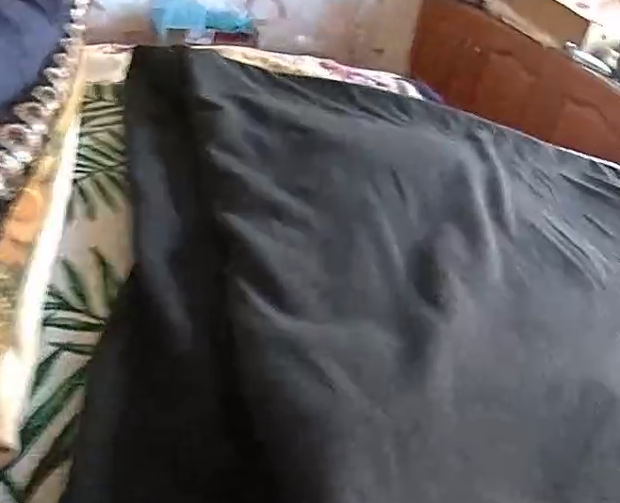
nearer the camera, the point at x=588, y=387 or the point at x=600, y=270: The point at x=588, y=387.
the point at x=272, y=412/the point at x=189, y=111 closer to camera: The point at x=272, y=412.
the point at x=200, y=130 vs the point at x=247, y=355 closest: The point at x=247, y=355.
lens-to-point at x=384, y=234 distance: 209 mm.
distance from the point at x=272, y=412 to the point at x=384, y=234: 97 mm.
